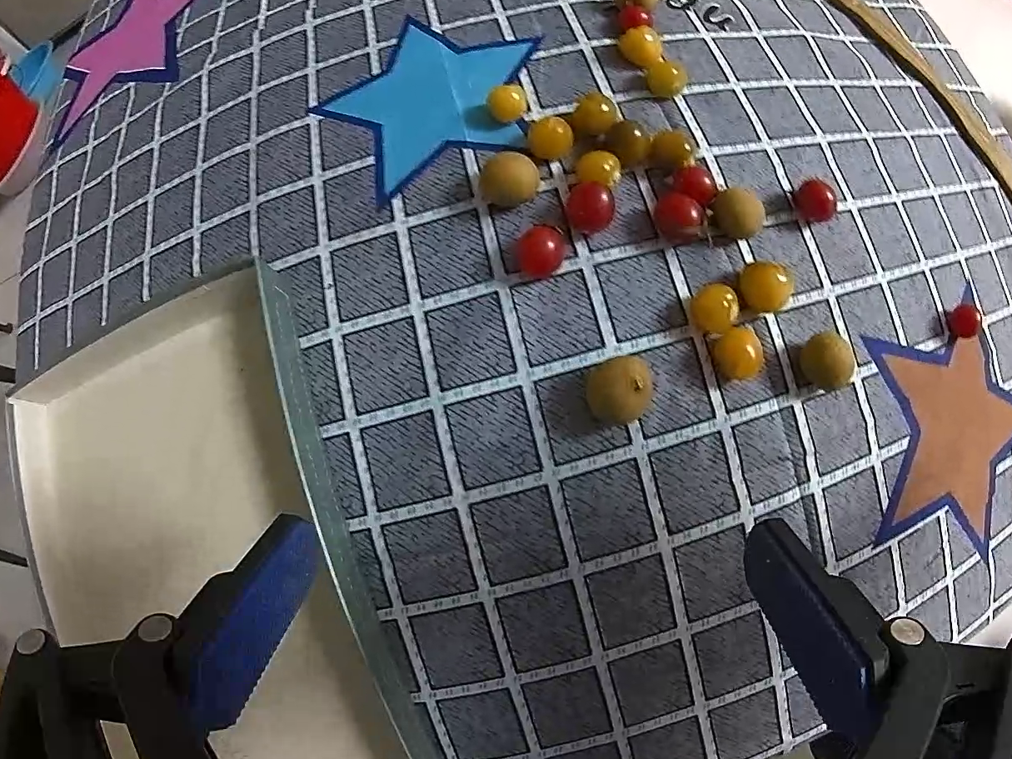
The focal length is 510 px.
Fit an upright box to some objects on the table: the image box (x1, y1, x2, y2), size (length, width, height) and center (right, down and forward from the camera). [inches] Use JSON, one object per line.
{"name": "brown round fruit", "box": [800, 330, 855, 390], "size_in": [1.0, 0.9, 0.8], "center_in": [5.6, -0.2, 7.8]}
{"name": "brown round fruit", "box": [710, 187, 766, 240], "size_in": [0.9, 0.8, 0.8], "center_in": [4.1, -2.9, 8.3]}
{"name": "brown round fruit", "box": [479, 151, 541, 207], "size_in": [0.9, 0.9, 0.8], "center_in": [0.1, -3.4, 8.6]}

